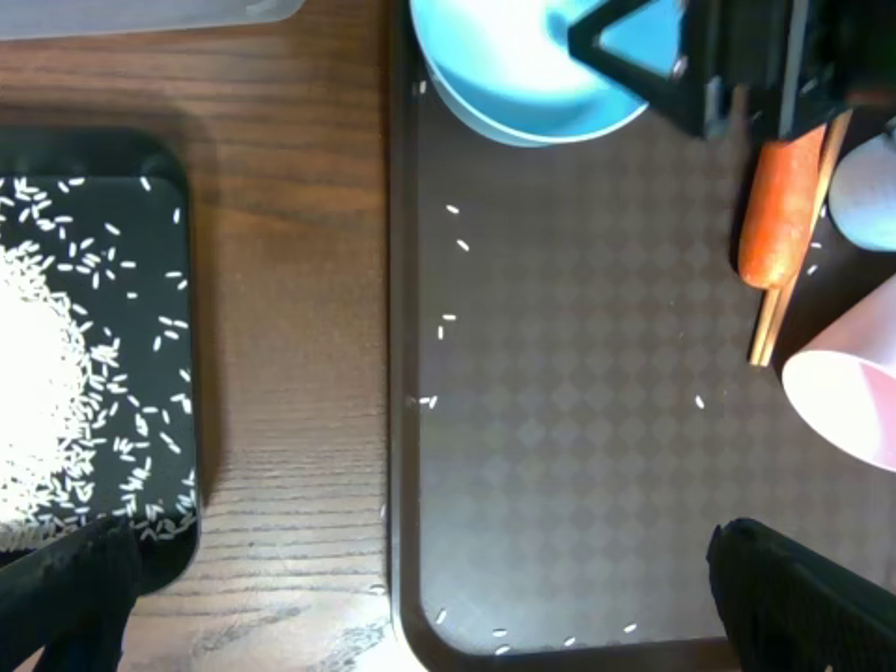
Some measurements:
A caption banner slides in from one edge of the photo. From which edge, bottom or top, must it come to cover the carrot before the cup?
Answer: top
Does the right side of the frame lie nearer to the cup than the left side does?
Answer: yes
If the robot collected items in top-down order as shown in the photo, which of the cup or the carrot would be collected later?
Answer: the cup
